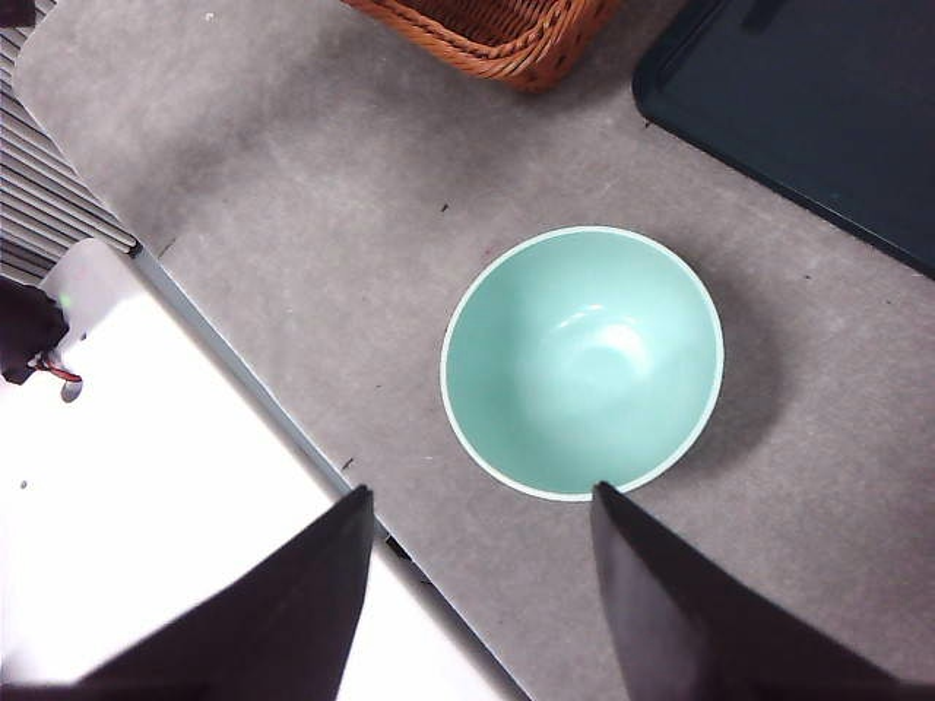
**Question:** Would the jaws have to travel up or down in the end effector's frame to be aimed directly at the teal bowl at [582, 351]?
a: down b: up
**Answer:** a: down

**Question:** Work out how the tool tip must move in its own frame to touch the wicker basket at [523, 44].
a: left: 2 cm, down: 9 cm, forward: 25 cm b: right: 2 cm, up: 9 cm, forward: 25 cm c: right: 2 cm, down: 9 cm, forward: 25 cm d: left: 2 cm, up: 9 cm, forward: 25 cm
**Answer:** b: right: 2 cm, up: 9 cm, forward: 25 cm

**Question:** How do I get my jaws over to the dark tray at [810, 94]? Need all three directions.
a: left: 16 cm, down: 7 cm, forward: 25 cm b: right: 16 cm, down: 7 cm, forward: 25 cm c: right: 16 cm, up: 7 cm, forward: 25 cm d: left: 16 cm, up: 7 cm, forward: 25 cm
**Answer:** c: right: 16 cm, up: 7 cm, forward: 25 cm

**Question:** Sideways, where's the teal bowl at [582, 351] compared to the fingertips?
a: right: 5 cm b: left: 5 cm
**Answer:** a: right: 5 cm

